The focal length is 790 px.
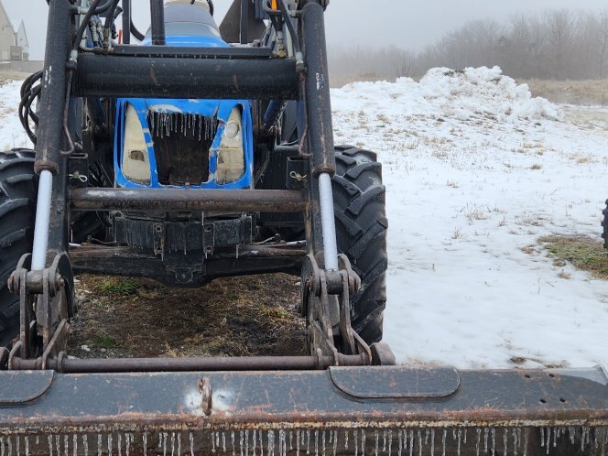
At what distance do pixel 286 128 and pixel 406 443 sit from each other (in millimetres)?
2695

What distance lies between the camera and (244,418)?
6.16 feet

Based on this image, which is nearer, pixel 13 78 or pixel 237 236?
pixel 237 236

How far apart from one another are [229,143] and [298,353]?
4.05 feet

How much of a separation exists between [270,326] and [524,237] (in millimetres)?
4079

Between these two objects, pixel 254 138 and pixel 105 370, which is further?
pixel 254 138

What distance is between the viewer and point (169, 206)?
3355 millimetres

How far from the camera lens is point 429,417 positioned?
1.97 meters

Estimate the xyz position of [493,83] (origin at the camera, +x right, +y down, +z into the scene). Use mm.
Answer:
(4884, -3754, 21587)

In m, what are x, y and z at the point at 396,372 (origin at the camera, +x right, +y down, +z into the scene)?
(0.24, 0.38, 2.10)

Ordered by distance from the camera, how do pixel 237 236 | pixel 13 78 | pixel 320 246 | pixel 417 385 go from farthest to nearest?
pixel 13 78
pixel 237 236
pixel 320 246
pixel 417 385

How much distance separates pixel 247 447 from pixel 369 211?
2.14 m

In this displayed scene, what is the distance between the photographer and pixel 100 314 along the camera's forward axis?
502cm

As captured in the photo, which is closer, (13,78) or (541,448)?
(541,448)

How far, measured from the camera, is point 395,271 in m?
6.54

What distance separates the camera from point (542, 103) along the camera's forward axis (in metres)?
20.6

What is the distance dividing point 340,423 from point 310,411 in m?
0.08

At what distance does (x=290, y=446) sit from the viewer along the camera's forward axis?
2.16 metres

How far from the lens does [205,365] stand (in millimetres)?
2464

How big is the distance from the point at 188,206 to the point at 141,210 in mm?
230

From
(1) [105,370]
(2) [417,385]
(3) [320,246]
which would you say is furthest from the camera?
(3) [320,246]

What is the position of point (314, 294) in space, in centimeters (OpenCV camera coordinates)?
(4, 24, 290)

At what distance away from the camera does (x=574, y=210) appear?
9698mm
